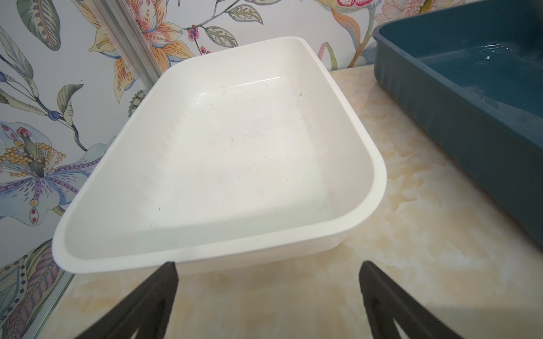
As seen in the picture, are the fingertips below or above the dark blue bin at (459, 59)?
The fingertips appear below the dark blue bin at (459, 59) in the picture.
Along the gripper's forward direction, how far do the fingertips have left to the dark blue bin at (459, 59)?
The dark blue bin is 0.286 m ahead.
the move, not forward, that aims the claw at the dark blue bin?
0.310 m to the right and 0.092 m up in the gripper's frame.
